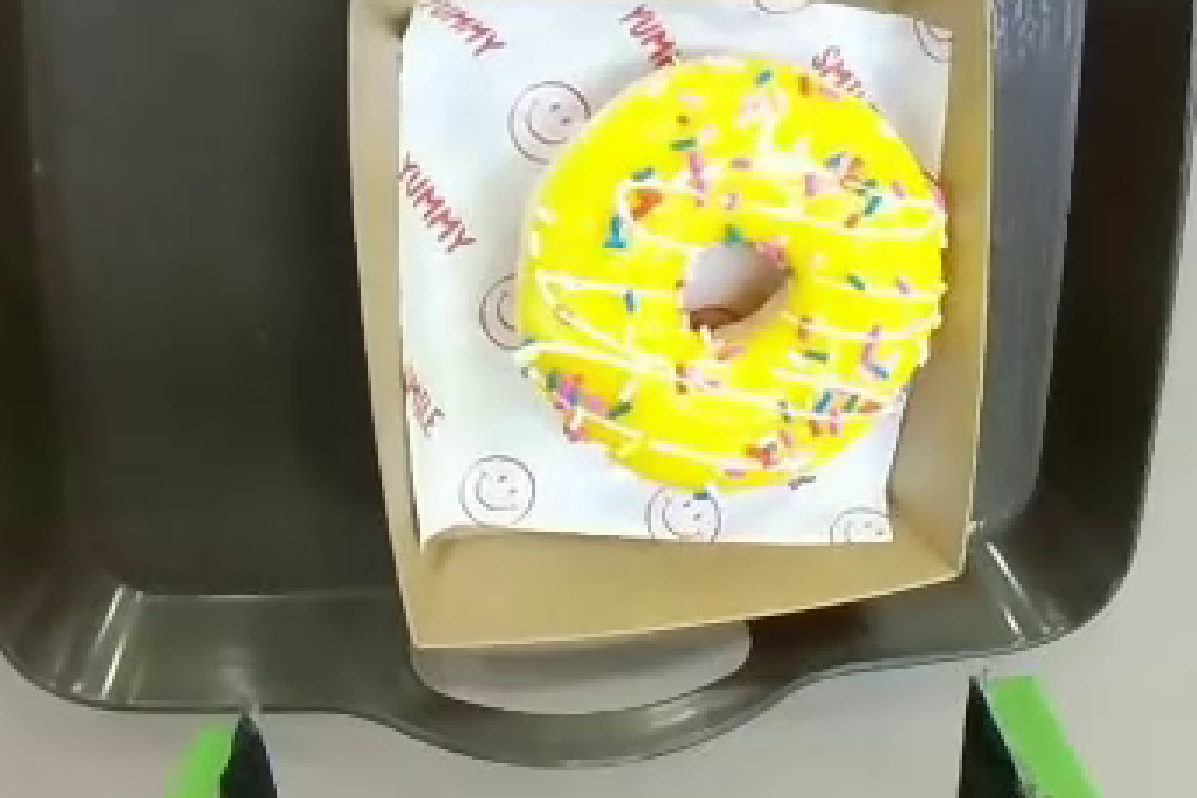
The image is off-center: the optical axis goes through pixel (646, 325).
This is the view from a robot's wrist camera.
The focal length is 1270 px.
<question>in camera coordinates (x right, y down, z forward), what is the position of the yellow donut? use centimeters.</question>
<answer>(1.5, -3.5, 25.5)</answer>
